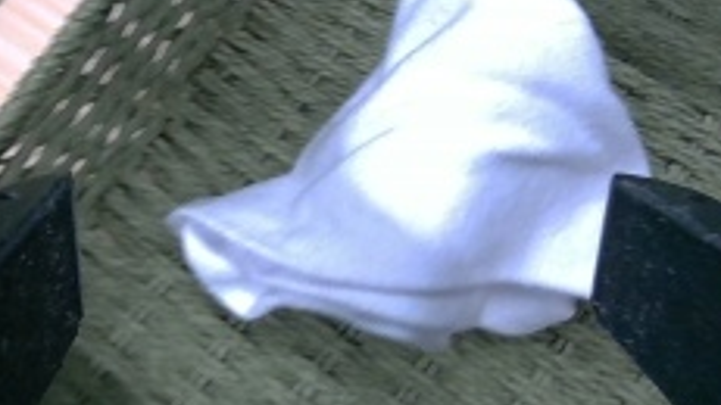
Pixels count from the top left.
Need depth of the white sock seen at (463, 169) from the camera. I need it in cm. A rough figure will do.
14 cm.
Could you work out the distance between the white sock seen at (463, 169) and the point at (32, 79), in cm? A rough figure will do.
10 cm.
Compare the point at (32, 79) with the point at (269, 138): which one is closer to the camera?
The point at (32, 79).
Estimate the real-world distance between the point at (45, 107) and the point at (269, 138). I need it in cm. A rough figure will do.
7 cm.
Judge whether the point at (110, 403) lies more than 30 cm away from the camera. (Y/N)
N.
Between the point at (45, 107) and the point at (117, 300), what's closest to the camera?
The point at (45, 107).
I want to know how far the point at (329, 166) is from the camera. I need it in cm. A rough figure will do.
16 cm.
